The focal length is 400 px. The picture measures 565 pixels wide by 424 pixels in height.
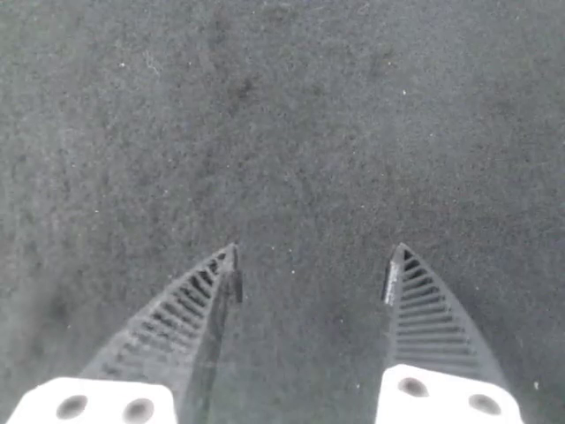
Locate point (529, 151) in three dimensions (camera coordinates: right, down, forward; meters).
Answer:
(0.093, -0.020, 0.149)

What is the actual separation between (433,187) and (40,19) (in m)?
0.196

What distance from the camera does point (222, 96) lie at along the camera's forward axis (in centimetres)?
17.2

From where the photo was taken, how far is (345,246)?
0.505ft

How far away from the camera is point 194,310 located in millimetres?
99

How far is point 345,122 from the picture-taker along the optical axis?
0.162 meters

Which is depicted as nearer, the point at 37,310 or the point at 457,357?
the point at 457,357

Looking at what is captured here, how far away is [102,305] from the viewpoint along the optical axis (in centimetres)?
16.4

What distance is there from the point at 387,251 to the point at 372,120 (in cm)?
5.2

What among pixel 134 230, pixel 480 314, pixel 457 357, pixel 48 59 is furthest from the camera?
pixel 48 59

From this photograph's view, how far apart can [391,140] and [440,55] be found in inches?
1.56

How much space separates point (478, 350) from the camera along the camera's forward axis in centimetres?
8.7

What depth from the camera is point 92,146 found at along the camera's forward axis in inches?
6.98

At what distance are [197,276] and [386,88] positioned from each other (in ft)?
0.350

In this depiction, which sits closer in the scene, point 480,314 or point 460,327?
point 460,327

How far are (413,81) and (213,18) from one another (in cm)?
9.1

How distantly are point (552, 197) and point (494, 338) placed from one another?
55 mm

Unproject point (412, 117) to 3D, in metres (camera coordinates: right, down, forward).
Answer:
(0.053, -0.035, 0.158)

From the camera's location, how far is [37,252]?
0.566 ft

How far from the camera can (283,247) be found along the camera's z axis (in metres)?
0.157

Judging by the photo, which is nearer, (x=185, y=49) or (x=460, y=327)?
(x=460, y=327)

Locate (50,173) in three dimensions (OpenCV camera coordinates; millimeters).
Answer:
(-100, -14, 178)

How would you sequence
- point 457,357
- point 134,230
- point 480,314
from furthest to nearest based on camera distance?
point 134,230
point 480,314
point 457,357
